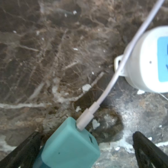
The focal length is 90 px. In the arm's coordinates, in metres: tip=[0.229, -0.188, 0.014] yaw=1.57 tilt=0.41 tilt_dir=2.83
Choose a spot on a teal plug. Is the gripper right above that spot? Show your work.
Teal plug: pixel (70, 145)
Where the gripper would land: (85, 138)
Error right in the picture ~ -0.014 m
Error up in the picture ~ 0.006 m (measured parallel to the ground, though from here the point appears below the landing spot)
Picture right, in the arm's axes = (cos(yaw), sin(yaw)) = (cos(1.57), sin(1.57)) = (0.001, 1.000)
Picture up, in the arm's axes = (-sin(yaw), cos(yaw)) = (-1.000, 0.001)
Move = error right * picture right + error up * picture up = -0.014 * (0.001, 1.000) + 0.006 * (-1.000, 0.001) = (-0.006, -0.014) m
Goal = tip + move = (0.229, -0.188) + (-0.006, -0.014) = (0.223, -0.202) m
Distance to move = sqrt((-0.006)**2 + (-0.014)**2) = 0.015 m
Lined up (within 0.02 m)? 0.015 < 0.02, so yes
